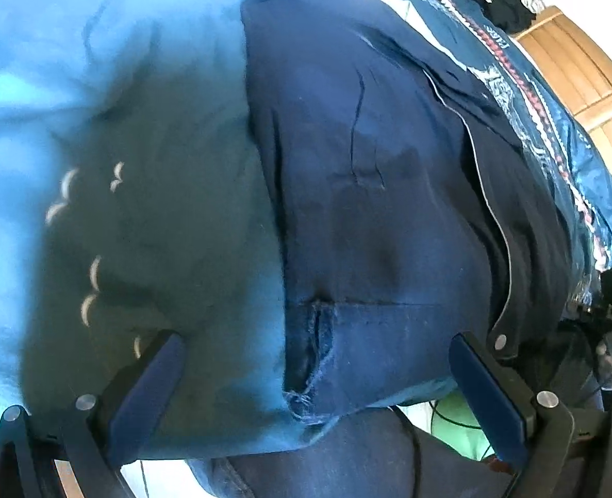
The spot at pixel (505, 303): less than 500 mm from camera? Yes.
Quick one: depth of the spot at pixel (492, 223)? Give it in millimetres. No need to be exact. I'd estimate 258 mm.
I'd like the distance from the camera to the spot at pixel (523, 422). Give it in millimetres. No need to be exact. I'd say 55 mm.
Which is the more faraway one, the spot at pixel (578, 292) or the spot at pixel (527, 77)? The spot at pixel (527, 77) is the more distant one.
